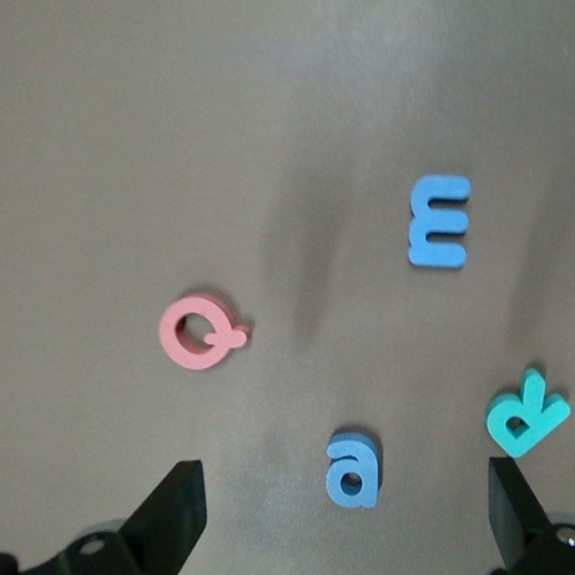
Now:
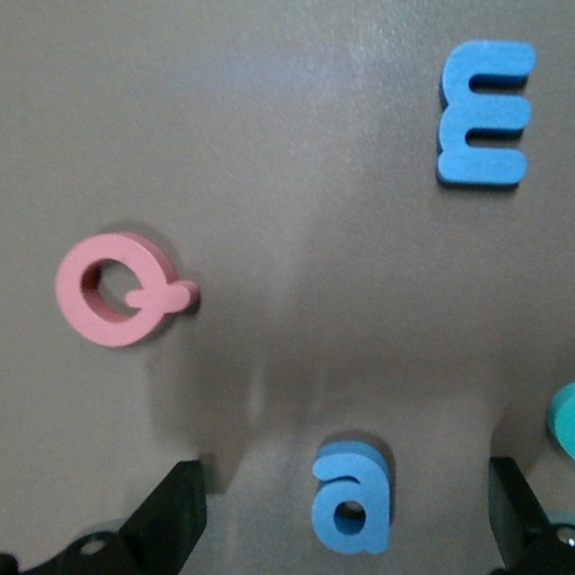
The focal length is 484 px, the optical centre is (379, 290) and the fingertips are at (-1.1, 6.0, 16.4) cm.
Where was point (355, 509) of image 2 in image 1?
[355, 478]
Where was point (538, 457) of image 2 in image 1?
[479, 444]
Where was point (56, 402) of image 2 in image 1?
[155, 405]
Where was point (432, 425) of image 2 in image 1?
[408, 422]
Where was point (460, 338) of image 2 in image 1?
[427, 365]
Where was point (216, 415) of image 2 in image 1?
[263, 414]
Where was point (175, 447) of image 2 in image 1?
[234, 435]
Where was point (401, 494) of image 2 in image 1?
[386, 468]
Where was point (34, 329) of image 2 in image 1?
[141, 357]
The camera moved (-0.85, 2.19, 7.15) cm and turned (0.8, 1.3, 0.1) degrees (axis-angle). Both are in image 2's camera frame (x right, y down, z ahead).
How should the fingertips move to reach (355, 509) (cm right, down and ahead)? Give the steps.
Same point in image 1: (355, 478)
Lens distortion: small
Corrected for the turn = (355, 478) rotated by (-0.8, -1.3, -0.1) degrees = (344, 486)
Shift in y = 486 − 509 = -23 px
Pixels from centre = 486 − 290 = 196 px
Depth = (focal length × move down − pixels from centre × move ahead) ÷ shift = (484 × 2.19 − 196 × 7.15) ÷ (-23) = (1059.96 − 1401.4) ÷ (-23) = -341.44 ÷ (-23) = 14.8 cm
Right of the camera = (x − centre x) × depth ÷ focal length = (355 − 379) × 14.8 ÷ 484 = -0.7 cm
Down from the camera = (y − centre y) × depth ÷ focal length = (509 − 290) × 14.8 ÷ 484 = 6.7 cm
Offset = (right, down, depth) − fingertips = (-0.7, 6.7, 14.8) − (-1.1, 6.0, 16.4) = (0.4, 0.7, -1.6) cm
Between the fingers? yes
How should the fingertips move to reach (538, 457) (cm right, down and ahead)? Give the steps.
Same point in image 1: (479, 444)
Lens distortion: small
Corrected for the turn = (479, 444) rotated by (-0.8, -1.3, -0.1) degrees = (468, 451)
Shift in x = 468 − 538 = -70 px
Pixels from centre = 468 − 379 = 89 px
Depth = (focal length × move right − pixels from centre × move ahead) ÷ shift = (484 × (-0.85) − 89 × 7.15) ÷ (-70) = (-411.4 − 636.35) ÷ (-70) = -1047.75 ÷ (-70) = 15.0 cm
Right of the camera = (x − centre x) × depth ÷ focal length = (538 − 379) × 15.0 ÷ 484 = 4.9 cm
Down from the camera = (y − centre y) × depth ÷ focal length = (457 − 290) × 15.0 ÷ 484 = 5.2 cm
Offset = (right, down, depth) − fingertips = (4.9, 5.2, 15.0) − (-1.1, 6.0, 16.4) = (6.0, -0.8, -1.4) cm
Between the fingers? no
